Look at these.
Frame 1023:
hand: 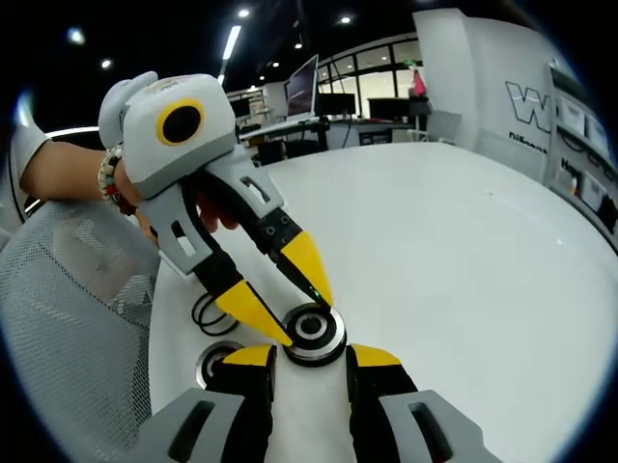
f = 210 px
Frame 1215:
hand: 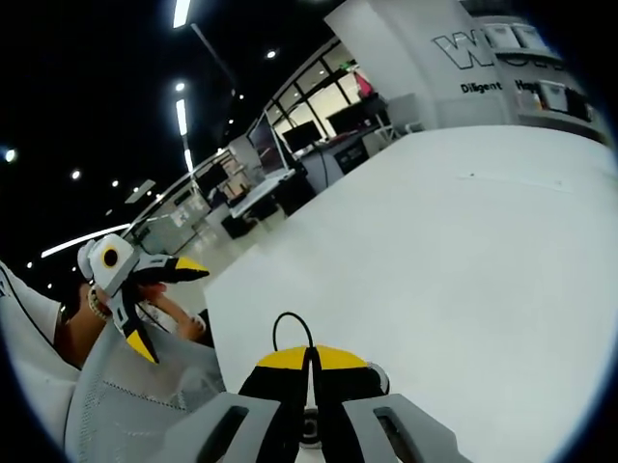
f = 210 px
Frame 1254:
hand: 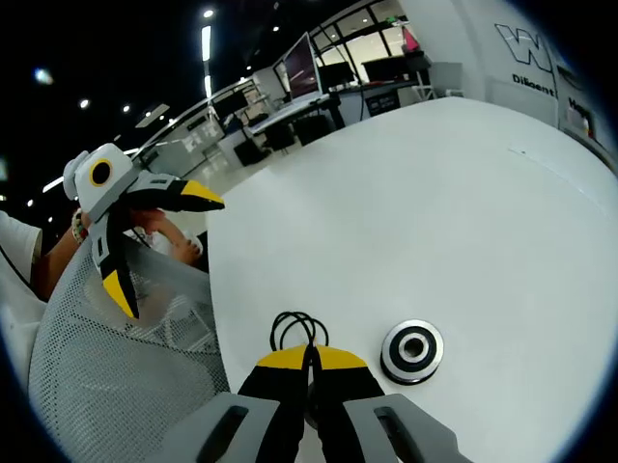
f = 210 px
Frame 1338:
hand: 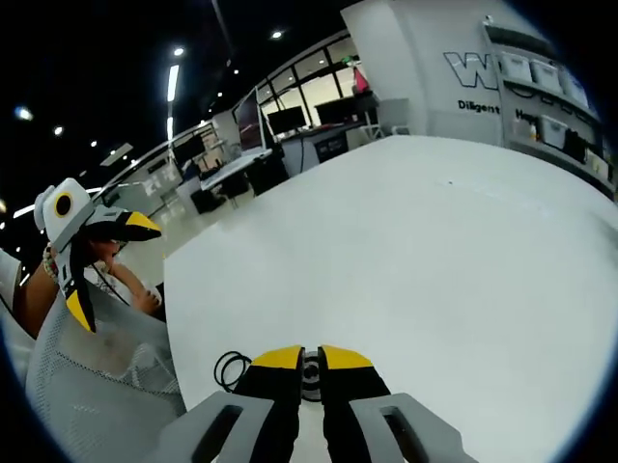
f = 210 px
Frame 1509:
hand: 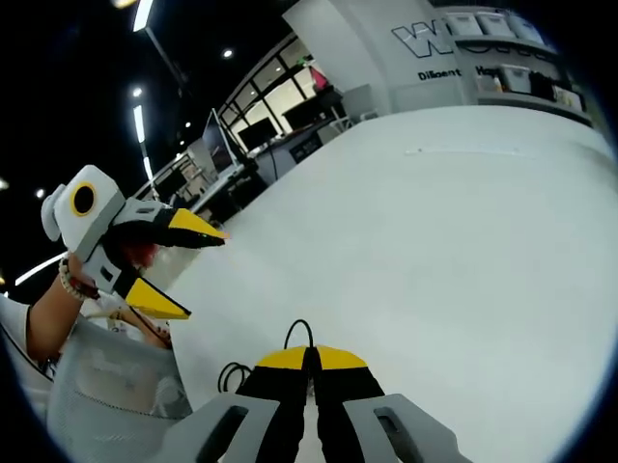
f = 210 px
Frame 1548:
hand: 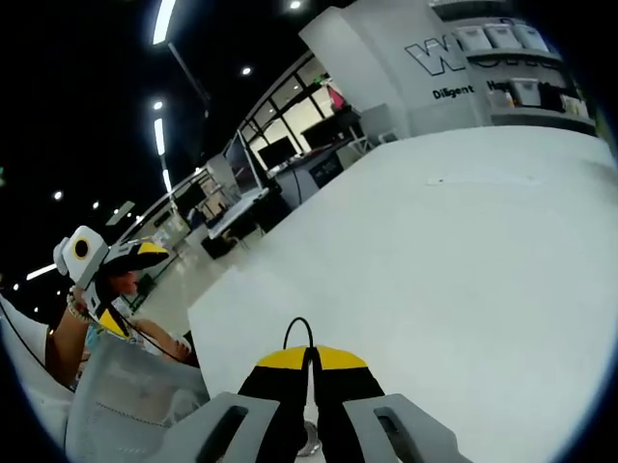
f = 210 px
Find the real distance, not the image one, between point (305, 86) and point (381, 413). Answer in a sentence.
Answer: The direct distance between point (305, 86) and point (381, 413) works out to 360.7 cm.
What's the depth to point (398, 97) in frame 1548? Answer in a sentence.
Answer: Along the camera's viewing axis, point (398, 97) in frame 1548 is 146.5 cm out.
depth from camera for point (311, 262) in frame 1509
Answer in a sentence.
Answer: The estimated depth of point (311, 262) in frame 1509 from the camera is 26.2 cm.
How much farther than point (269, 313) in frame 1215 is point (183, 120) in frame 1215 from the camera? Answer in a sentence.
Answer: Along the optical axis, point (183, 120) in frame 1215 is offset behind point (269, 313) in frame 1215 by 186.6 cm.
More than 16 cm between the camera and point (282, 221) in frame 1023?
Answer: No
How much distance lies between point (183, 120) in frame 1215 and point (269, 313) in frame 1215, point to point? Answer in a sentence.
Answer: Between point (183, 120) in frame 1215 and point (269, 313) in frame 1215, the distance is 327.2 cm.
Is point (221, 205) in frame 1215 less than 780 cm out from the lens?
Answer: Yes
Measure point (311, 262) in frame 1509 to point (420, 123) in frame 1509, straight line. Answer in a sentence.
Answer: The Euclidean distance from point (311, 262) in frame 1509 to point (420, 123) in frame 1509 measures 60.3 cm.
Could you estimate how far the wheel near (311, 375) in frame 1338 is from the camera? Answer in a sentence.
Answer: The wheel near (311, 375) in frame 1338 lies at roughly 13.9 cm from the camera.
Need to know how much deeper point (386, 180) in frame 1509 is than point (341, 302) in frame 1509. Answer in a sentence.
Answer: How much farther point (386, 180) in frame 1509 is than point (341, 302) in frame 1509 from the camera: 13.5 cm.
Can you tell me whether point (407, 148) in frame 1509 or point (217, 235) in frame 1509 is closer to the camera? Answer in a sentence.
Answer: Of point (407, 148) in frame 1509 and point (217, 235) in frame 1509, nearest the camera position is point (217, 235) in frame 1509.
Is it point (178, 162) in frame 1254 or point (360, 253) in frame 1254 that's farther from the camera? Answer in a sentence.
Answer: In terms of distance to the camera, between point (178, 162) in frame 1254 and point (360, 253) in frame 1254 the larger belongs to point (178, 162) in frame 1254.
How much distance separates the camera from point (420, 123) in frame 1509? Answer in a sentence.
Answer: Point (420, 123) in frame 1509 lies at roughly 51.2 cm from the camera.
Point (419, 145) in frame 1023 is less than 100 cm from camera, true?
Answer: Yes
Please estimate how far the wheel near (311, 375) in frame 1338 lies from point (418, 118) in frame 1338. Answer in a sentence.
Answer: Measured in 3D, the distance from the wheel near (311, 375) in frame 1338 to point (418, 118) in frame 1338 is 216.5 cm.
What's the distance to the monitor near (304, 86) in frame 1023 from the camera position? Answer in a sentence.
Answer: The monitor near (304, 86) in frame 1023 is at a depth of 55.6 cm.
